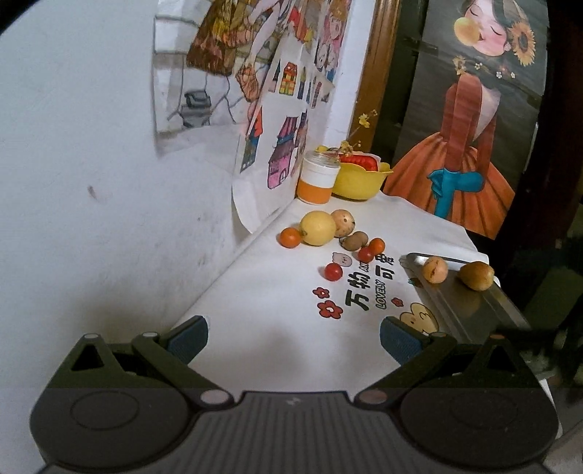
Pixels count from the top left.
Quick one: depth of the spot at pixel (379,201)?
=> 73.7 cm
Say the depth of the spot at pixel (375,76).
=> 66.1 cm
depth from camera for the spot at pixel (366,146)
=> 77.6 cm
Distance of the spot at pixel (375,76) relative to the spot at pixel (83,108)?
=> 81.4 cm
